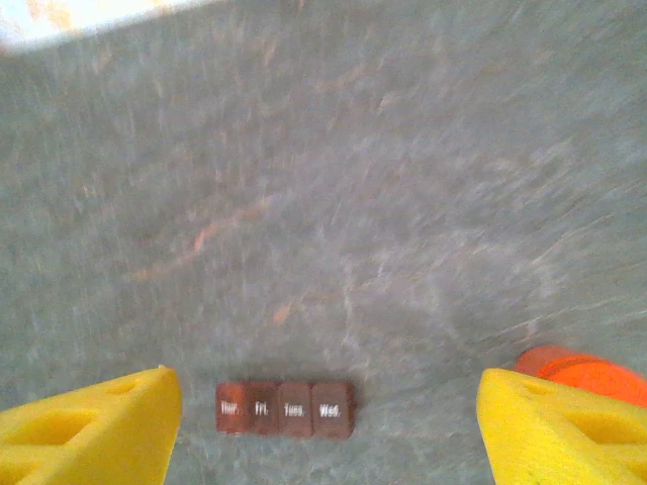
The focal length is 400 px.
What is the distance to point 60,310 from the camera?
17.01 inches

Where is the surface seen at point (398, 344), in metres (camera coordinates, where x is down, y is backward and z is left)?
(0.081, -0.306, -0.055)

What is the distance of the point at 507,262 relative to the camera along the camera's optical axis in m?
0.29

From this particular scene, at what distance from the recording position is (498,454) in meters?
0.08

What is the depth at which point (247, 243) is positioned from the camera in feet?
1.21

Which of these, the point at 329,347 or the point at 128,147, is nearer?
the point at 329,347

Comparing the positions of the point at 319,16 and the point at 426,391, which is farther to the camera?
the point at 319,16

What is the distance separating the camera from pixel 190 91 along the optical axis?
42.6 cm

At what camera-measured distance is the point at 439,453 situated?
0.28 metres

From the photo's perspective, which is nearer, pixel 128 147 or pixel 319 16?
pixel 319 16

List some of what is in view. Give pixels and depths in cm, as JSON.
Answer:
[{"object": "bar", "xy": [285, 409], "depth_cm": 30.3}, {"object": "bottle", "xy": [586, 369], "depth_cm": 17.6}]

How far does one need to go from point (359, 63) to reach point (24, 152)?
444mm

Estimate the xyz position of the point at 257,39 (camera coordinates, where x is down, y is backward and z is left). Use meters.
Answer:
(-0.207, -0.408, 0.073)

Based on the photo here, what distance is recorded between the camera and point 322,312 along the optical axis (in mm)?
331

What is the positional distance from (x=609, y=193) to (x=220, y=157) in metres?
0.33

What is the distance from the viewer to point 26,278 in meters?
0.46

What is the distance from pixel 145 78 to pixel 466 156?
1.214 feet

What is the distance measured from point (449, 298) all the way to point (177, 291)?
0.25 meters
